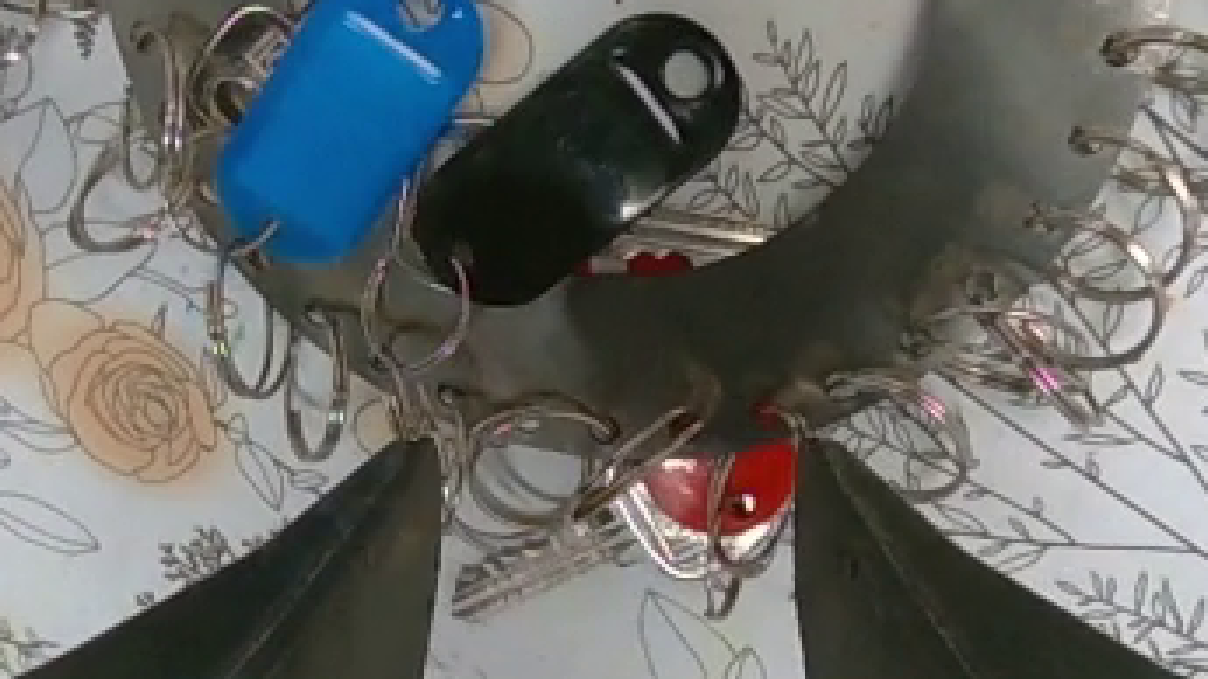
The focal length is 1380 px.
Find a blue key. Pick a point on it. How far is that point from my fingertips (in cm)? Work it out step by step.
Where the fingertips would meet: at (611, 476), depth ≈ 14.9 cm
Blue key: at (362, 92), depth ≈ 17.9 cm
Forward = object depth - fingertip depth = 17.9 - 14.9 = 3.0 cm
Right of the fingertips ≈ -3.3 cm
Down from the fingertips ≈ -4.6 cm
Distance = √(forward² + right² + down²) = √(3.0² + (-3.3)² + (-4.6)²) = 6.4 cm
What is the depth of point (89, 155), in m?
0.20
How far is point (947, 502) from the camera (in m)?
0.20
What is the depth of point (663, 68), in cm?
18.0
